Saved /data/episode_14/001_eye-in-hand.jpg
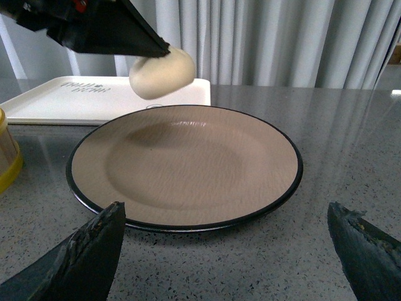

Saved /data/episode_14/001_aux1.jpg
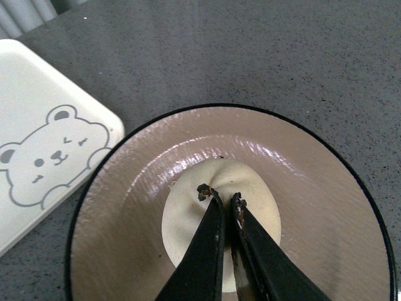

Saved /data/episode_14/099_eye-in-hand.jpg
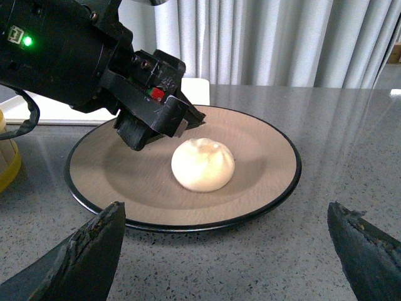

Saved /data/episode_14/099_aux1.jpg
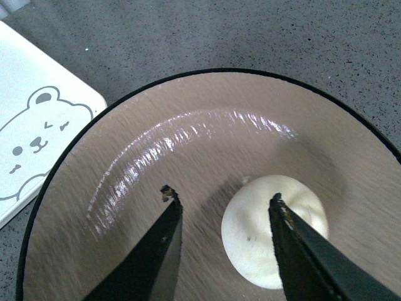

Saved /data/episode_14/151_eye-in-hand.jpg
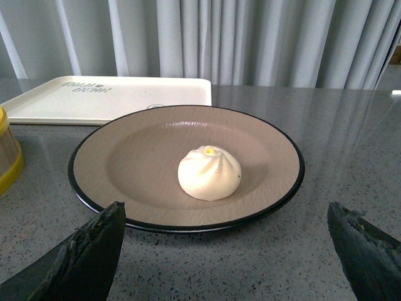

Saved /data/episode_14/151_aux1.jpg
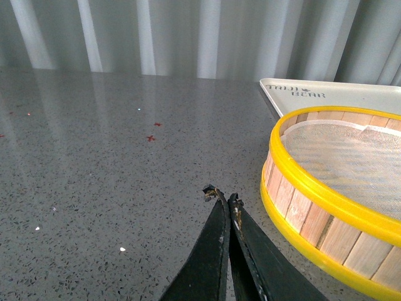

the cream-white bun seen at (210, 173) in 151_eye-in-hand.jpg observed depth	0.207 meters
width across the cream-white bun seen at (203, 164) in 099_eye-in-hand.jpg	0.058 meters
